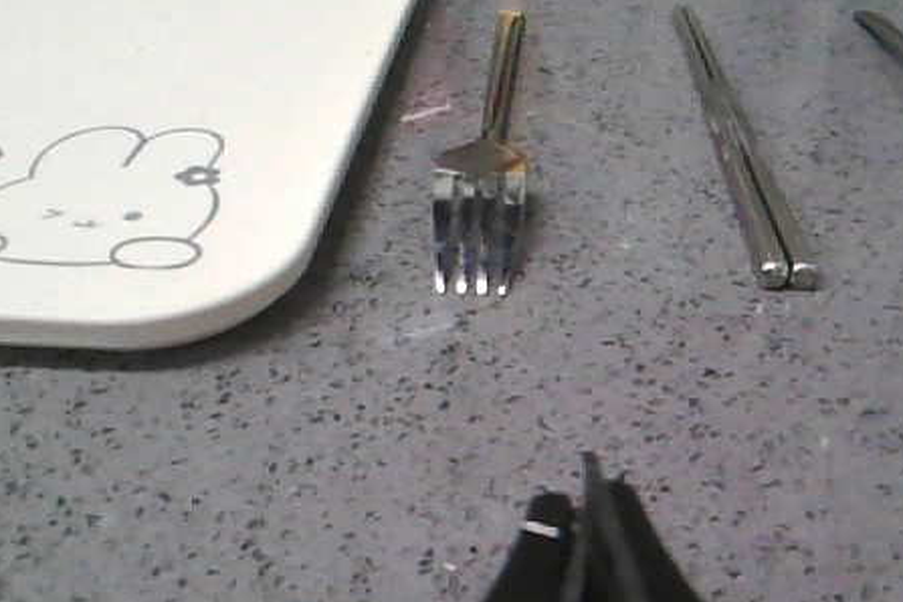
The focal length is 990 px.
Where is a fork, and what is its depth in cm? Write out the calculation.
Location: (479, 180)
Edge pixels: (446, 150), (523, 155)
Size in pixels = √((523 - 446)² + (155 - 150)²) = 77 px
Real size ≈ 2.0 cm
Depth = focal length × real size / size in pixels = 990 × 2.0 / 77 = 25.7 cm
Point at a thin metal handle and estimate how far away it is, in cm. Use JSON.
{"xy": [510, 23], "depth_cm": 37.1}
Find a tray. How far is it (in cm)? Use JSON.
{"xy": [156, 85], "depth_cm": 31.3}
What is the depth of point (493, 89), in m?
0.321
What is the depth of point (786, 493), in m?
0.186
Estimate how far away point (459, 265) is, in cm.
23.8
